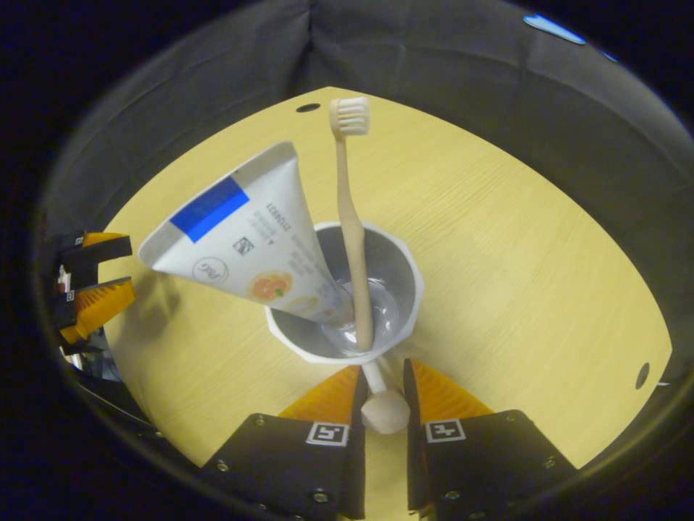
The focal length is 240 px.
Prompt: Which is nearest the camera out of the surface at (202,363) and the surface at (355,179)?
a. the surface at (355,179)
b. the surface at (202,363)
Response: b

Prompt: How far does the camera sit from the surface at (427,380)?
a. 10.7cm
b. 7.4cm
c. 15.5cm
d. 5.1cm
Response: a

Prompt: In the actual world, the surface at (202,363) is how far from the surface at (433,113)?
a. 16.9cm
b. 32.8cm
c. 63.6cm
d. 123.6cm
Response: c

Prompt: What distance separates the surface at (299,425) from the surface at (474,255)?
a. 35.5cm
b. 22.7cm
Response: b

